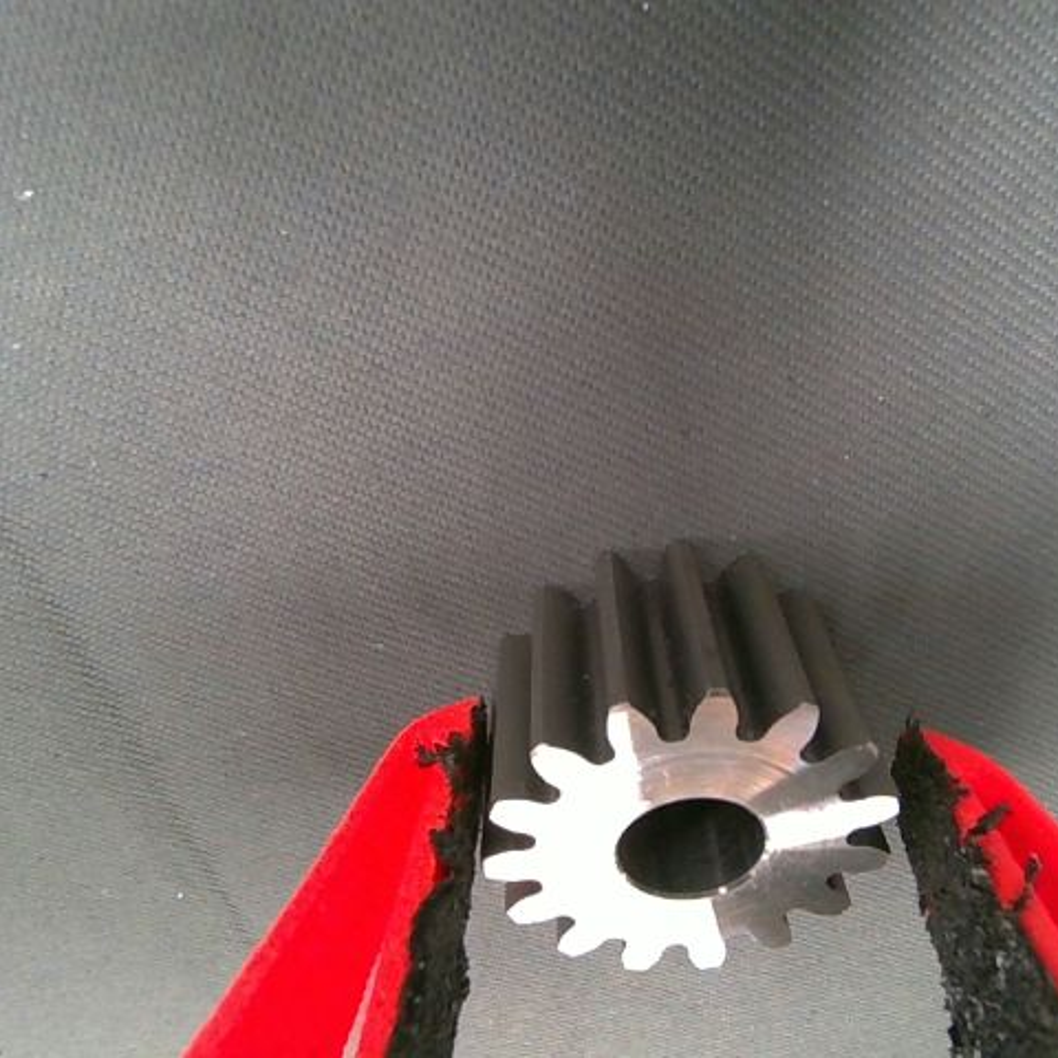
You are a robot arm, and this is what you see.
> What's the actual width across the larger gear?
3.6 centimetres.
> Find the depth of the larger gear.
8.0 centimetres.
